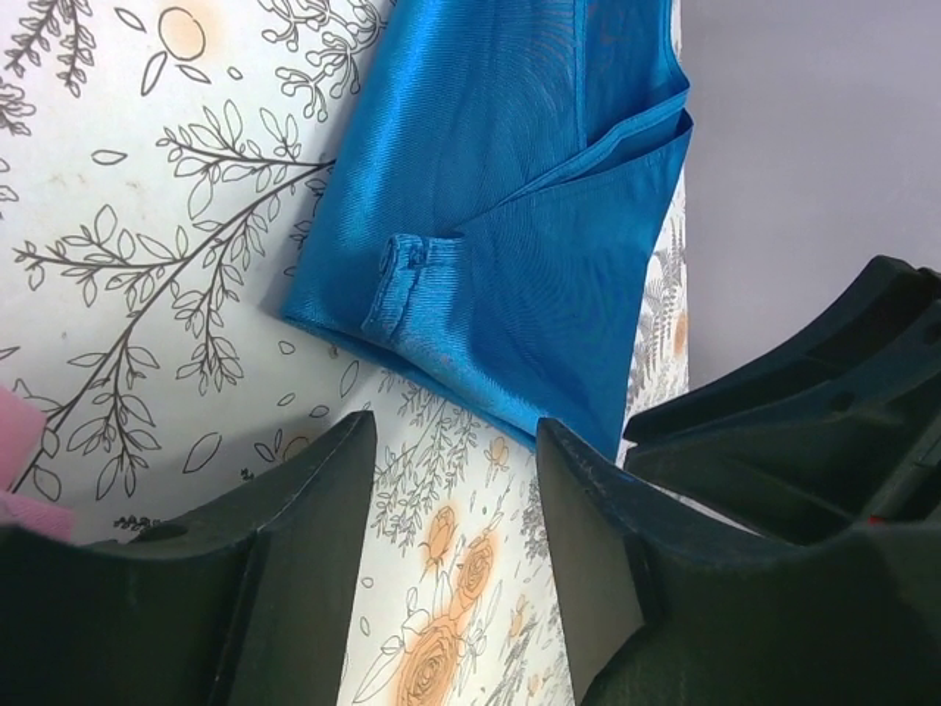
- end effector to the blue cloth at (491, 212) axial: 8.0 centimetres
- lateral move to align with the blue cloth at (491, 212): 1.2 centimetres to the right
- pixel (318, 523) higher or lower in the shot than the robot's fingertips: lower
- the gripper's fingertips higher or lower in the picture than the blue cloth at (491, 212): lower
